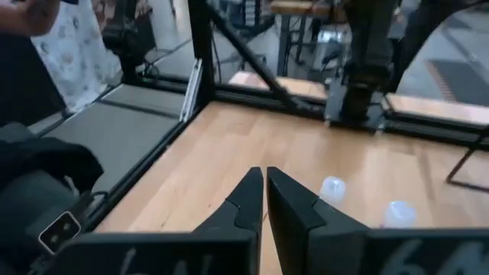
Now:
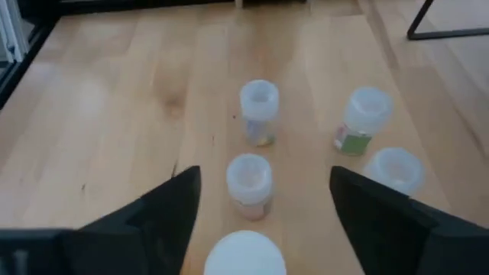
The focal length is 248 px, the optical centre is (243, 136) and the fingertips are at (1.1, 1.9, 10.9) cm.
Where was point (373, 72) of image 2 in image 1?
[414, 196]
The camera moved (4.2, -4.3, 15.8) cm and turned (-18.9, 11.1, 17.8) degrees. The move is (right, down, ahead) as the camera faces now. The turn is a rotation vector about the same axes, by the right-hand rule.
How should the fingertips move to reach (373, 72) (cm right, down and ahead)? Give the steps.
Same point in image 1: (414, 196)
Lens distortion: small, but there's too little parallax to triangulate reliably
Depth: about 28.7 cm
Right of the camera: about 15.2 cm
Down from the camera: about -7.6 cm
Offset = (right, down, depth) - fingertips = (15.2, -7.6, 28.7) - (1.1, 1.9, 10.9) = (14.1, -9.5, 17.8) cm
Is that point where the fingertips would close? no
